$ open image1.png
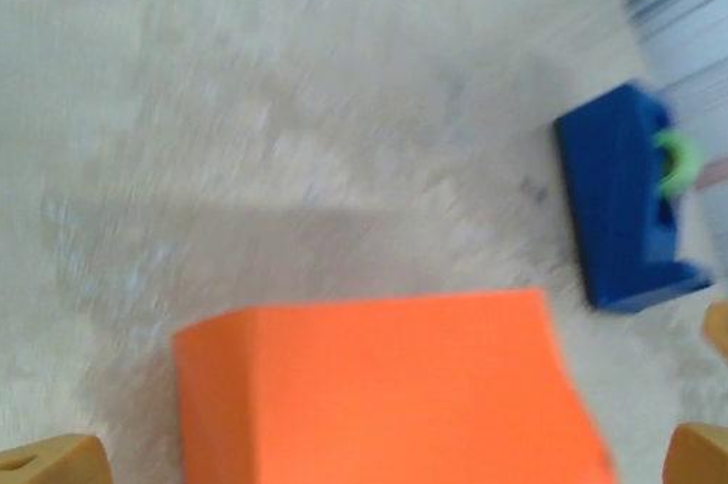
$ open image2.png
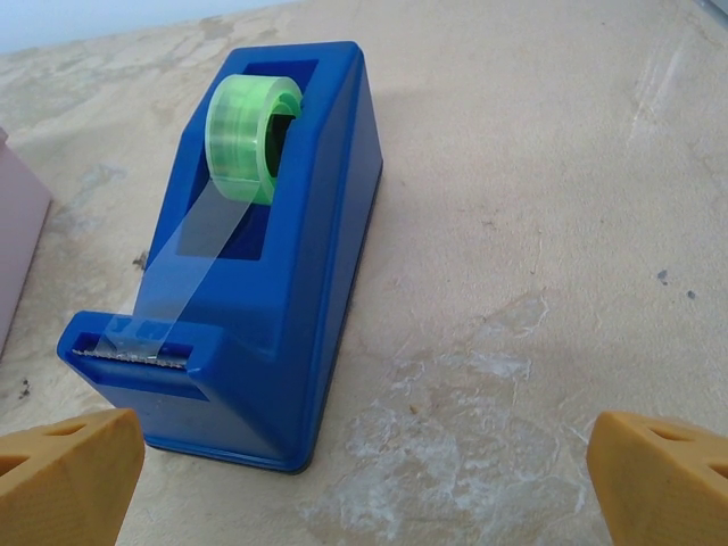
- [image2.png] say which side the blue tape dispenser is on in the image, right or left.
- Left.
